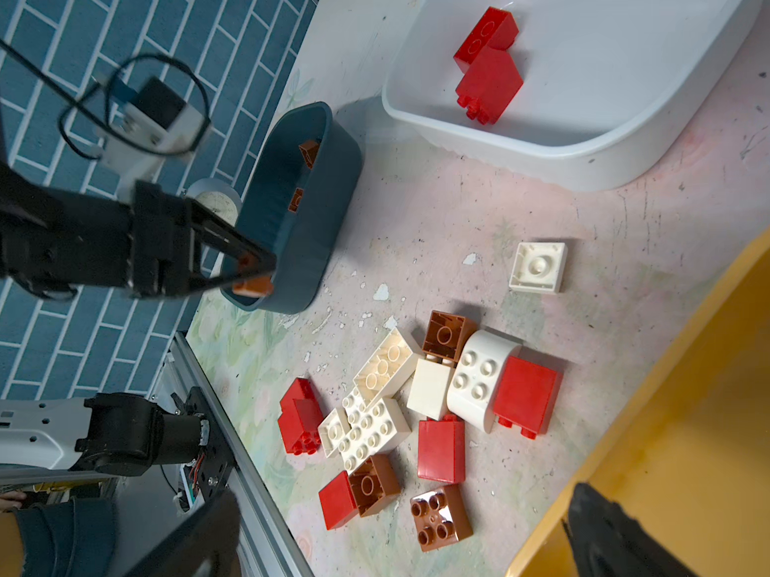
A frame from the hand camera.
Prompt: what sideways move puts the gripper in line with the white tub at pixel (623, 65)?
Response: That's 16.3 cm right.

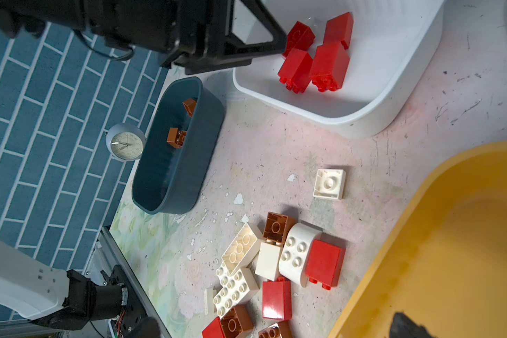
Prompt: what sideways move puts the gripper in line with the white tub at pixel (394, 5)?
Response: That's 14.7 cm right.

